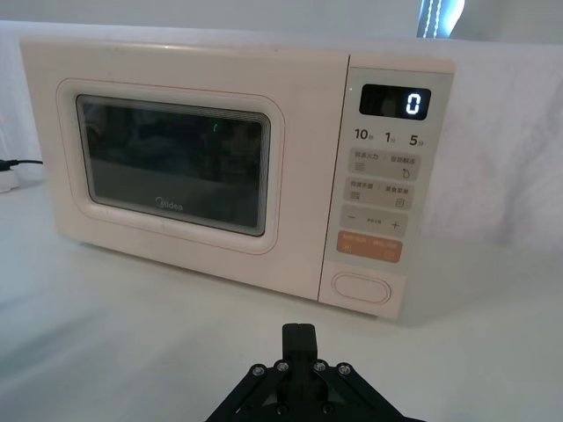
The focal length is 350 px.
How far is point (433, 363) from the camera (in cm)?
30.9
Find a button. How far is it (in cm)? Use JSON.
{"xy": [362, 287], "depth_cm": 33.6}
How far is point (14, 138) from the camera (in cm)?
82.5
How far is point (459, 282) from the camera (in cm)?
43.6
